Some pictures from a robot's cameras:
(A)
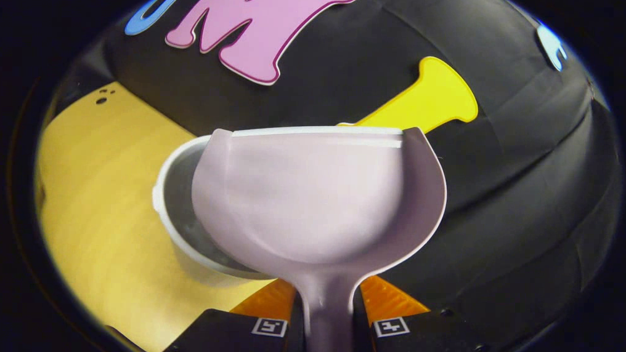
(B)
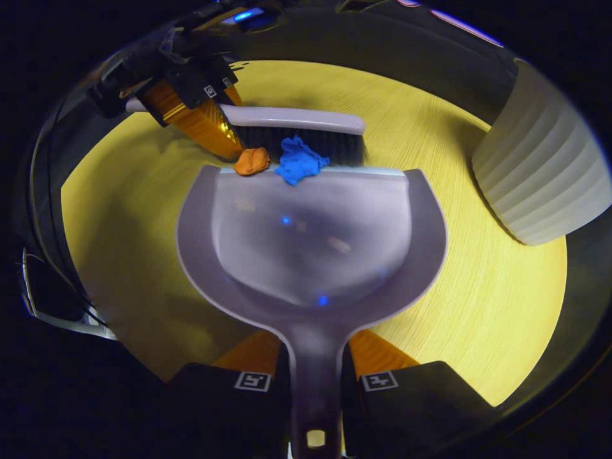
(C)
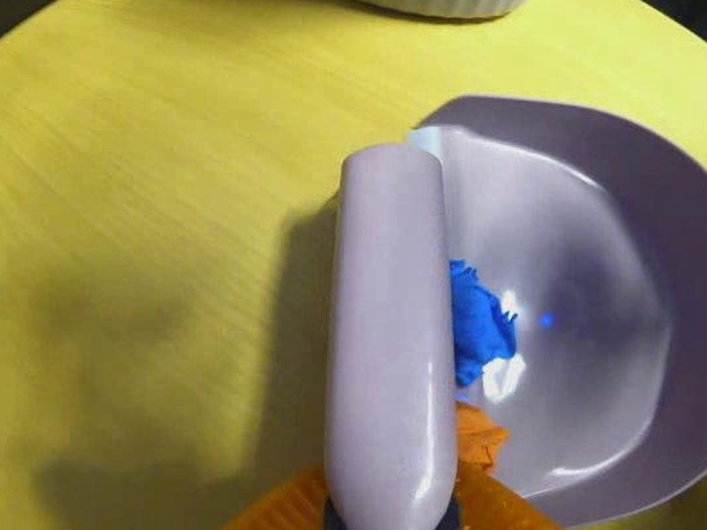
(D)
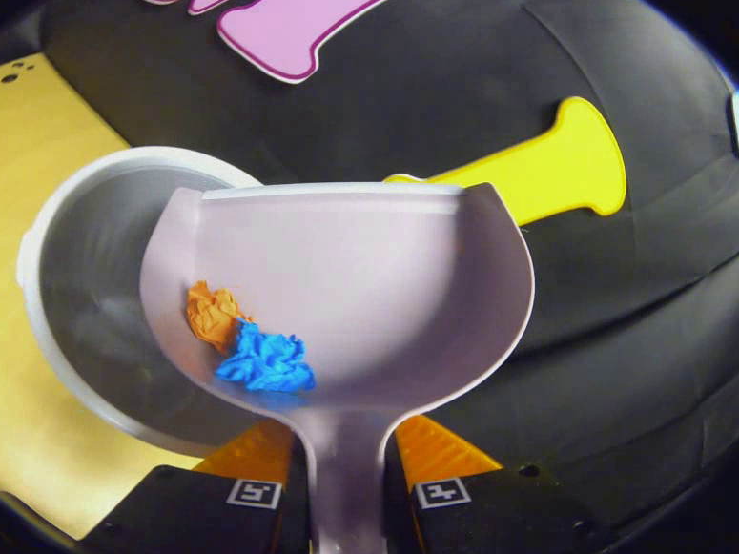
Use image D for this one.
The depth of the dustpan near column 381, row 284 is 16.0cm.
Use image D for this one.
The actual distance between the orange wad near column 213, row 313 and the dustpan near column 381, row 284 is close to 9.2cm.
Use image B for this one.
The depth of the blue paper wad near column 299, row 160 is 16.8cm.
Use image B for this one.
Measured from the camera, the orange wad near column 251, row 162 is 17.2cm away.
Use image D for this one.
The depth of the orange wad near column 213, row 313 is 14.5cm.
